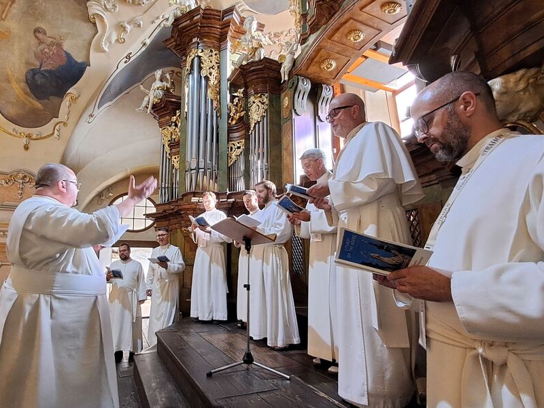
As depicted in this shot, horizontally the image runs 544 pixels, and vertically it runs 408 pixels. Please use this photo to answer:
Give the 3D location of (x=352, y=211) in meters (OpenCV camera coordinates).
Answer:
(0.47, 0.04, 2.11)

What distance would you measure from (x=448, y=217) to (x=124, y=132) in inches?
462

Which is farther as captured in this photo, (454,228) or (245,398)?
(245,398)

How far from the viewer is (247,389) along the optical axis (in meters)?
2.29

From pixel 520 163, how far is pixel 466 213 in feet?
0.65

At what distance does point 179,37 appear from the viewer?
7.52 metres

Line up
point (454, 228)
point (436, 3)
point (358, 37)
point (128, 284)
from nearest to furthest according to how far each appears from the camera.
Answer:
1. point (454, 228)
2. point (436, 3)
3. point (358, 37)
4. point (128, 284)

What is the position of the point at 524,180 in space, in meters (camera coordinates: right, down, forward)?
(0.71, -0.07, 1.02)

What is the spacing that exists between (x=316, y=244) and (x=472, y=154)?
1.90 metres

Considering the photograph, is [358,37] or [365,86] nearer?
[358,37]

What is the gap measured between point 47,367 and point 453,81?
8.75 feet

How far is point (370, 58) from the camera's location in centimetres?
614

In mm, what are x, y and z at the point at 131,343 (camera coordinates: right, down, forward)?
(-2325, 2312, 6005)

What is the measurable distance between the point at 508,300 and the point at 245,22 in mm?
7668

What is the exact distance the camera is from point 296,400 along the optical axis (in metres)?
2.08

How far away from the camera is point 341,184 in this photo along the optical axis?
79.0 inches

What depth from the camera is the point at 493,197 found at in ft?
3.48

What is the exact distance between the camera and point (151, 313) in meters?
6.32

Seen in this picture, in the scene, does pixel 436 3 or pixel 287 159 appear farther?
pixel 287 159

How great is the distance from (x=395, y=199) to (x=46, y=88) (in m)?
9.47

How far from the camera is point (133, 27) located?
8942 mm

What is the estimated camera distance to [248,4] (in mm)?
8705

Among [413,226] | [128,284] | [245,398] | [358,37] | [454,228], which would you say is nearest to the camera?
[454,228]
